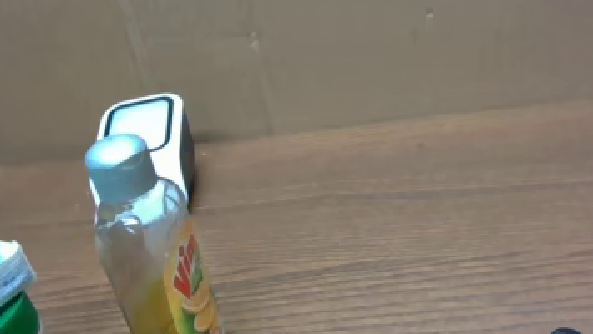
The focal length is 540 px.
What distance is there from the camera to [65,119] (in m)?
0.699

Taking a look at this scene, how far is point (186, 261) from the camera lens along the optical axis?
0.906ft

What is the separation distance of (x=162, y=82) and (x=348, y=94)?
0.733 ft

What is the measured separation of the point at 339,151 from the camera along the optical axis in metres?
0.580

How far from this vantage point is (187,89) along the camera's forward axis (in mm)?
649

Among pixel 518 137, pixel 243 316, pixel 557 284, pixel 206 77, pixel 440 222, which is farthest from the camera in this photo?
pixel 206 77

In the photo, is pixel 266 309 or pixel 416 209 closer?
pixel 266 309

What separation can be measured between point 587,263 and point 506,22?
0.934ft

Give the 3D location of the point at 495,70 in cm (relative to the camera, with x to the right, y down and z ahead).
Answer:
(21.1, -10.2, 57.9)

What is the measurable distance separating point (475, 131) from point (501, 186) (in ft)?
0.376

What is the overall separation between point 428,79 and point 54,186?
45.5 centimetres

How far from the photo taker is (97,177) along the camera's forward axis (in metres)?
0.255

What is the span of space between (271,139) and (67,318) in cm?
30.9

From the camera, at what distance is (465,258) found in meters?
0.391

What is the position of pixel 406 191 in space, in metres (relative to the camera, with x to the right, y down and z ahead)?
(0.098, 0.021, 0.486)

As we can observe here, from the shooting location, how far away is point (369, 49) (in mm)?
590

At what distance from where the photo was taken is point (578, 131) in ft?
1.715

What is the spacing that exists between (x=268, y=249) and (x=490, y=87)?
1.025 ft

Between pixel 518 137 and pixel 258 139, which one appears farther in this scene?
pixel 258 139

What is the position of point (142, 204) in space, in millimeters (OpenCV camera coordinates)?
(-74, 18, 260)

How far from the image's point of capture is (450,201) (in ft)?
1.499

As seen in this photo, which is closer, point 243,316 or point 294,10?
point 243,316

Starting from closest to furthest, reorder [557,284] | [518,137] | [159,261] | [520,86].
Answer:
[159,261] < [557,284] < [518,137] < [520,86]
